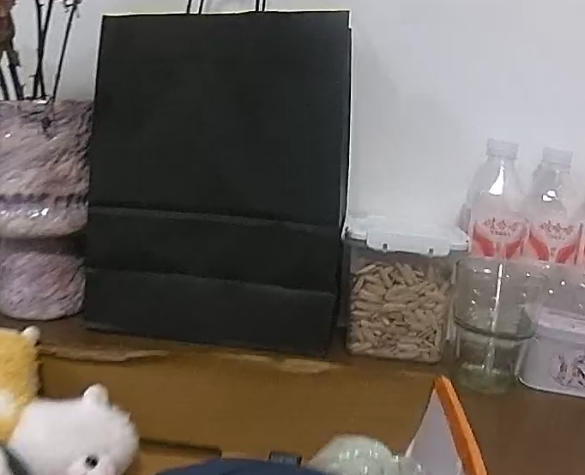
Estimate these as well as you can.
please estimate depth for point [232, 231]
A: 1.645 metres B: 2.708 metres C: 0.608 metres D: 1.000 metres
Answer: C
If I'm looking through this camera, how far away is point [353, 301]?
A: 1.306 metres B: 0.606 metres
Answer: B
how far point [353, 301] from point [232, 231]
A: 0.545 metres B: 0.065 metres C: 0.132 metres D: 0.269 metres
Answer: C
